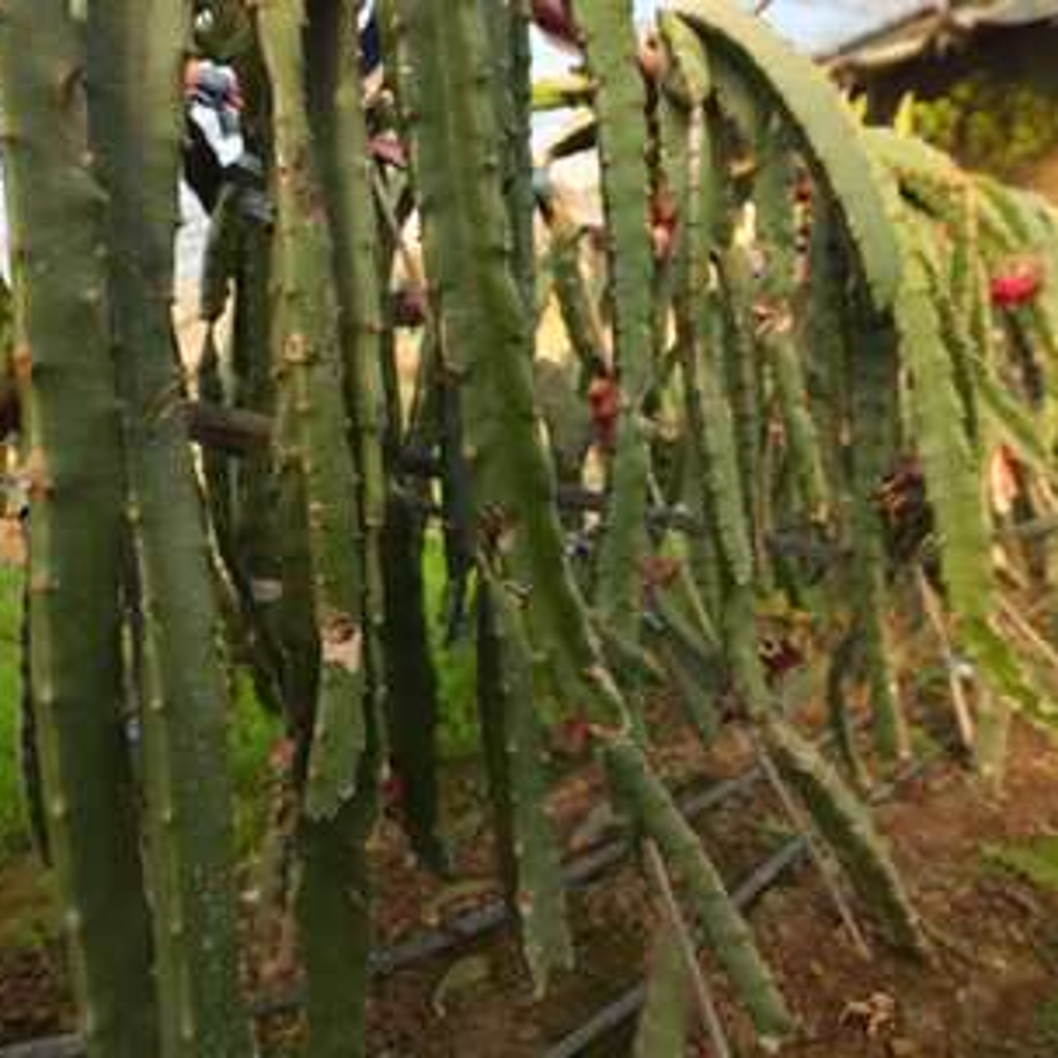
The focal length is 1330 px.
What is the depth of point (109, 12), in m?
0.981
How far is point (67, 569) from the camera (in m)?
0.889
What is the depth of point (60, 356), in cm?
88.5
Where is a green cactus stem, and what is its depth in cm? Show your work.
Position in the image: (520, 784)
Edges: (488, 569), (544, 990)
Size in the image = √((544 - 488)² + (990 - 569)²) = 425 px
Real size ≈ 38.0 cm
Distance from the camera = focal length · real size / size in the image = 1330 · 38.0 / 425 = 118.9 cm
